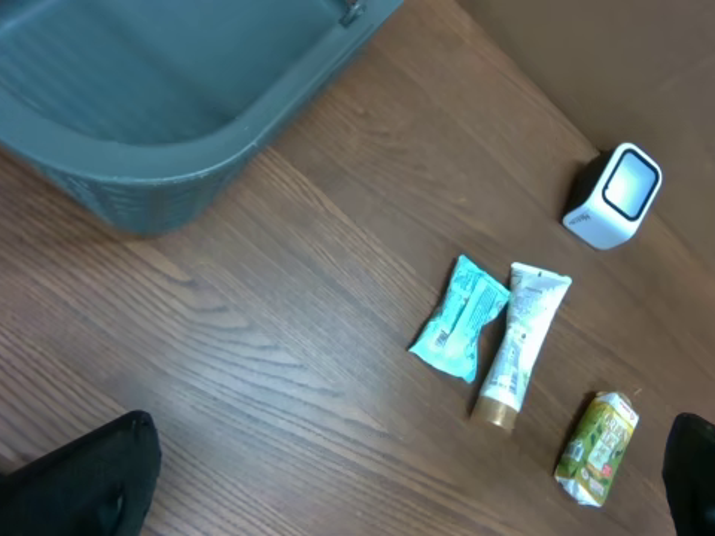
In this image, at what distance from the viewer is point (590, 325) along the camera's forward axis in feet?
2.081

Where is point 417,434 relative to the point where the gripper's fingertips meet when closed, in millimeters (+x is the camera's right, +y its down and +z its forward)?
(57, 145, 421)

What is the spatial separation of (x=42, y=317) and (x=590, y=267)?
63.6 cm

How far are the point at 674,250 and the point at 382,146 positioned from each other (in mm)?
519

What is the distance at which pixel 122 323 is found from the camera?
0.446 m

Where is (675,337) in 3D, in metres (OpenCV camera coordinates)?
(0.488, 0.107, 0.692)

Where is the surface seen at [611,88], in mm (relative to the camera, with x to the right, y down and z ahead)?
(352, -249, 635)

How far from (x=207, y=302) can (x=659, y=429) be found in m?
0.437

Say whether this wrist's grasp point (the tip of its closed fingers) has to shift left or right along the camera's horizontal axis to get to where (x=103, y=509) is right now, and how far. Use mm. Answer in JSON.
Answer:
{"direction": "left", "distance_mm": 51}

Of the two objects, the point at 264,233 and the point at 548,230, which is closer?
the point at 264,233

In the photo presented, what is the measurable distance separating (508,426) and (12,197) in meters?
0.513

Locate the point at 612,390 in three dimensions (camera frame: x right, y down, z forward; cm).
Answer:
(34.9, 16.8, 62.5)

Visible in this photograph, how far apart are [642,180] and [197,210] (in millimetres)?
556

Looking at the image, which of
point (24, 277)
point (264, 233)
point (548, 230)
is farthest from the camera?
point (548, 230)

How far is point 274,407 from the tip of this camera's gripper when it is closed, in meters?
0.401

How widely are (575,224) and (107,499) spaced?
25.97 inches

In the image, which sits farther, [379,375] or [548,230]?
[548,230]

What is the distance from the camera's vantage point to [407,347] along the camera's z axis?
1.746ft

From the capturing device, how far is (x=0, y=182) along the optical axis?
1.434 feet

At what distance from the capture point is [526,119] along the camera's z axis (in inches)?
26.35

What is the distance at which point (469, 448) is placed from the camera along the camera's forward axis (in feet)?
1.748

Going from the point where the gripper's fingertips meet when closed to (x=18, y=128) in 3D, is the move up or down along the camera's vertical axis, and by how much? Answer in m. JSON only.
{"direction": "up", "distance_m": 0.106}

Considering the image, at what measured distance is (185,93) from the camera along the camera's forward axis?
506mm

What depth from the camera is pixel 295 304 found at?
499 mm

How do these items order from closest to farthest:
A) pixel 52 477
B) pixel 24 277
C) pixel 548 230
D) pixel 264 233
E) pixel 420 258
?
1. pixel 52 477
2. pixel 24 277
3. pixel 264 233
4. pixel 420 258
5. pixel 548 230

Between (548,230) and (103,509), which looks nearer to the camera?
(103,509)

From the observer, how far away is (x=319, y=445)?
1.574 feet
